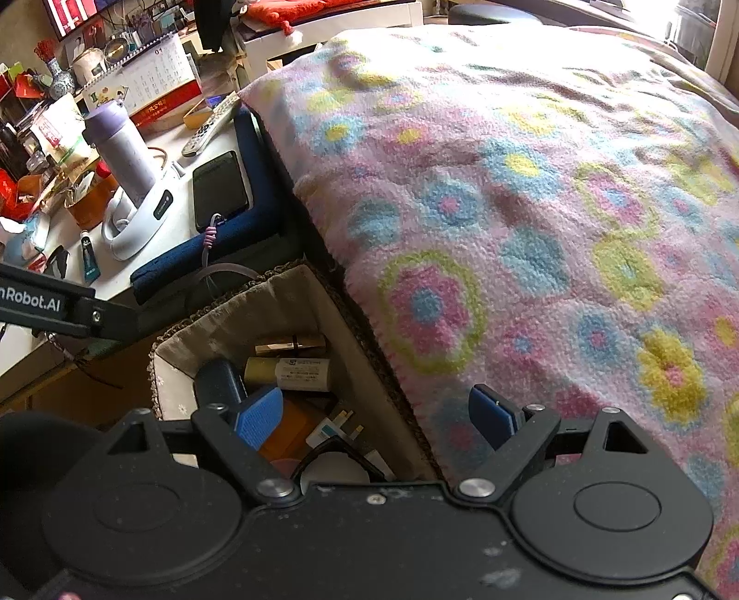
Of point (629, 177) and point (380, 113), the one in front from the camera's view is point (629, 177).
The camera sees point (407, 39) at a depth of 46 centimetres.
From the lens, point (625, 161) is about 23 centimetres away.
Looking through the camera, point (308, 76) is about 41 centimetres away.
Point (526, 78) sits 31 centimetres from the camera.
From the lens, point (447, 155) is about 25 centimetres away.
